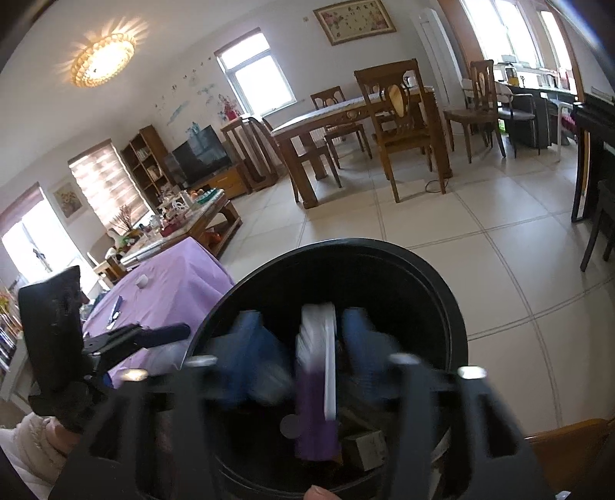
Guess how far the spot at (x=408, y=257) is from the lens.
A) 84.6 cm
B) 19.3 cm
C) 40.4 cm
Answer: B
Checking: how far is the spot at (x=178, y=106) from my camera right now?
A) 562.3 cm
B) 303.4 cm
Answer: B
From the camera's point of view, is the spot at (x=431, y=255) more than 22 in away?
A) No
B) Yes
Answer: B
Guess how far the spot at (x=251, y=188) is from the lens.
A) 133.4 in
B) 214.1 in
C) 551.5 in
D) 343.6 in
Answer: A
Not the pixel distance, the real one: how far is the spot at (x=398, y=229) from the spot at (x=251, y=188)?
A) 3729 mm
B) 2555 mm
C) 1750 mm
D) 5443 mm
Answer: B
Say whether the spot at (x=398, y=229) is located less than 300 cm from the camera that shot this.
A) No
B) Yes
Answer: B
